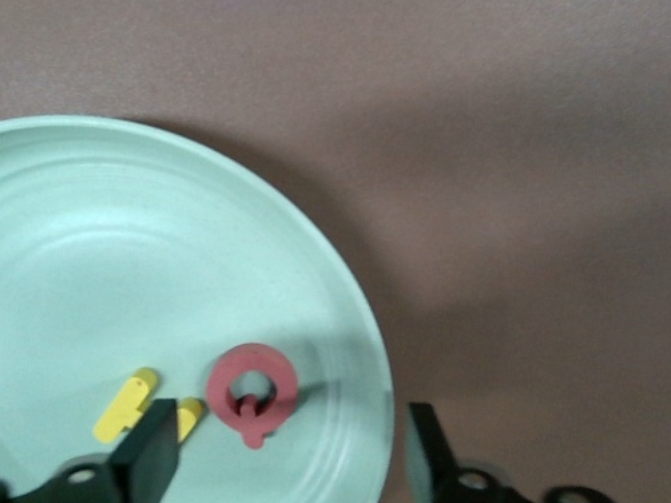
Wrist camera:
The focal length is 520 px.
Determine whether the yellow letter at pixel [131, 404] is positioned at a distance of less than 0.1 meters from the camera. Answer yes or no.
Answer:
No
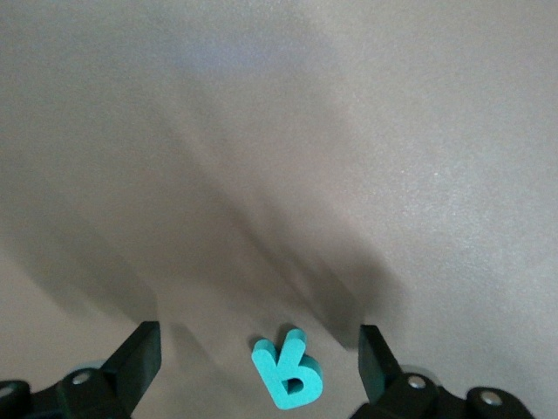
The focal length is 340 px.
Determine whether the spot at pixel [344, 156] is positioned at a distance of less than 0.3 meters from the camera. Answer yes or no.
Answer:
Yes
